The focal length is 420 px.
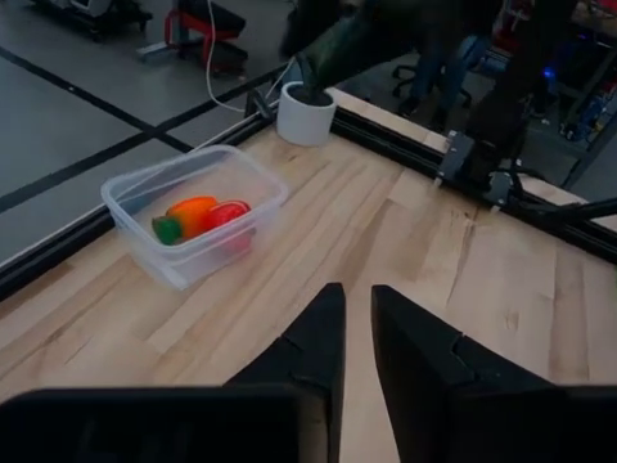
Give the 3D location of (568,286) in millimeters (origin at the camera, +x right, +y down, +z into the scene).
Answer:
(388, 82, 604)

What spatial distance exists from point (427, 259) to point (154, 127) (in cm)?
203.0

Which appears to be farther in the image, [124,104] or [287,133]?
[124,104]

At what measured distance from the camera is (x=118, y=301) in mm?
426

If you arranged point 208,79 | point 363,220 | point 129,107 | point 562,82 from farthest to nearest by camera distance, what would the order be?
point 562,82 > point 208,79 > point 129,107 > point 363,220

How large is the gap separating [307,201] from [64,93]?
228.2cm

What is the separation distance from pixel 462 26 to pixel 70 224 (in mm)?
436

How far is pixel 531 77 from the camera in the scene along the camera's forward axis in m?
0.571

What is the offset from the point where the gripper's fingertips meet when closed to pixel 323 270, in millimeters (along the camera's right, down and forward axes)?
(5, 29, 411)

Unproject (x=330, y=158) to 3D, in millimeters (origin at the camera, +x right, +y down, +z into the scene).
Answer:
(39, -124, 716)

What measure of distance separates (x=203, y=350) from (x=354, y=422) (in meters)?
0.159

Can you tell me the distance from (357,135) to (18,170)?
1675 mm

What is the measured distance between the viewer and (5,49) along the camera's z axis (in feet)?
8.286

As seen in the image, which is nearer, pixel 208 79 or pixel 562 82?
pixel 208 79

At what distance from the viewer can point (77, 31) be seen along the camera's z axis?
2.927 metres

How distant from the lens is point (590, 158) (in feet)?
7.145

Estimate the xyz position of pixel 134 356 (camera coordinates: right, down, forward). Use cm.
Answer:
(-16.1, 11.6, 38.8)

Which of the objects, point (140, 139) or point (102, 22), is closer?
point (140, 139)

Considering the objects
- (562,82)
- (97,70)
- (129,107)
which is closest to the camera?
(129,107)

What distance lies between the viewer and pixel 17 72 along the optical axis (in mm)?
2368

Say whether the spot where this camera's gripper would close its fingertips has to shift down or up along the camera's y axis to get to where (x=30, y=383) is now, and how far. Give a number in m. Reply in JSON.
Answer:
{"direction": "down", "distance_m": 0.108}

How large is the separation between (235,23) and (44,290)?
2779 millimetres

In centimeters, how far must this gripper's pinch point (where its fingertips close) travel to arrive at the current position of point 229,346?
33.4

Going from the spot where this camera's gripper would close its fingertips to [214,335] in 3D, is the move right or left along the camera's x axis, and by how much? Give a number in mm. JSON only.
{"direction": "left", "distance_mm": 109}

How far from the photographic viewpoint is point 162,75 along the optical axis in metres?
2.739

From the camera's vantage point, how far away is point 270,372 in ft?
0.205

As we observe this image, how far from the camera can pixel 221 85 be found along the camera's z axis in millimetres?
2807
